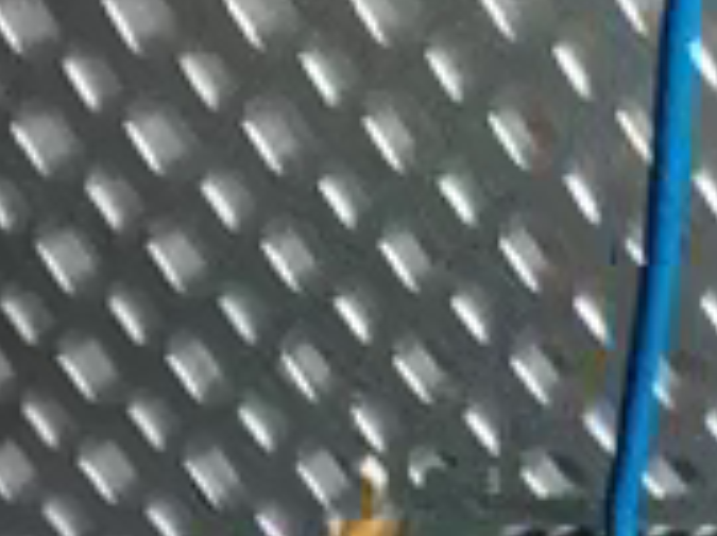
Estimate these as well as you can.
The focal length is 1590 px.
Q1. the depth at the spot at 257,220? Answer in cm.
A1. 26.3

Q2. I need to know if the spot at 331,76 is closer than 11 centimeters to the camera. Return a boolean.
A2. false

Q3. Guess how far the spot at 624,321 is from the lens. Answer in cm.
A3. 24.5

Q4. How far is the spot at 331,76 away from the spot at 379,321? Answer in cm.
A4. 4.0

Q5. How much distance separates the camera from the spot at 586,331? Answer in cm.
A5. 24.8

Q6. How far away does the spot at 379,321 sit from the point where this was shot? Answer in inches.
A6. 10.3

